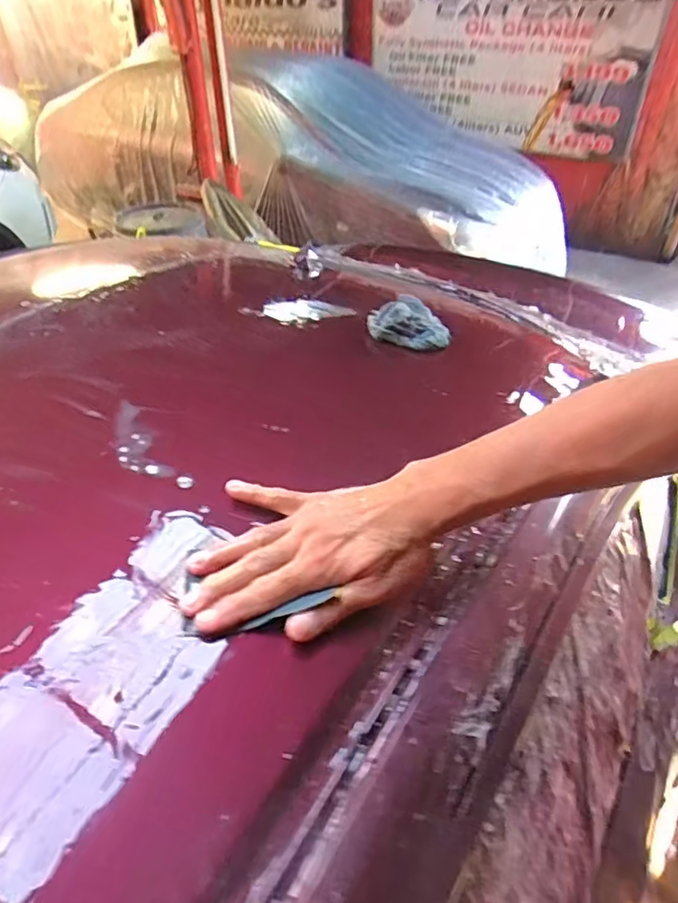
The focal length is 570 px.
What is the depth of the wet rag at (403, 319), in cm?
75.7
